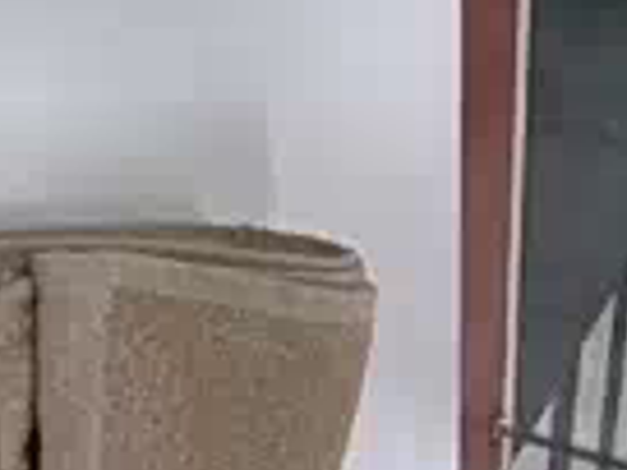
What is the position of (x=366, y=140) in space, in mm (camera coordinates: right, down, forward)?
(23, -41, 445)

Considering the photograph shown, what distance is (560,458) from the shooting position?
4.694 meters

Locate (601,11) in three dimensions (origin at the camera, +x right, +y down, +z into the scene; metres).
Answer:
(1.105, -0.857, 3.908)

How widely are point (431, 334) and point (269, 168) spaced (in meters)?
0.200

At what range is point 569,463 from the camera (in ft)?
16.127

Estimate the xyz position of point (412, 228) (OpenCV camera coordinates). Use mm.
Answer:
(49, -3, 502)

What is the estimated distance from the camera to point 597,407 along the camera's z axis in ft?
17.248

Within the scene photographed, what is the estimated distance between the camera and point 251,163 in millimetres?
378

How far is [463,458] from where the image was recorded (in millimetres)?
3410

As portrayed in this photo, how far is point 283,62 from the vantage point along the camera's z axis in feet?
1.257

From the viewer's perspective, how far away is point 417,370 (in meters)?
0.543

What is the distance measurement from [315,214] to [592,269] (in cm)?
440.5

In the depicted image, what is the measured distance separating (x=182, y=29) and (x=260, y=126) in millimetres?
59

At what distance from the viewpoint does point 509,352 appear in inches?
144.37

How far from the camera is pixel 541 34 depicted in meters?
3.312
